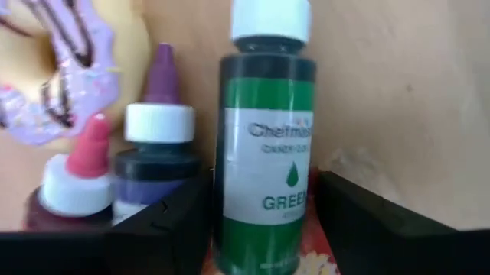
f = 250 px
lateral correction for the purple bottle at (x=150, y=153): Left
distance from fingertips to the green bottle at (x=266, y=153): 3cm
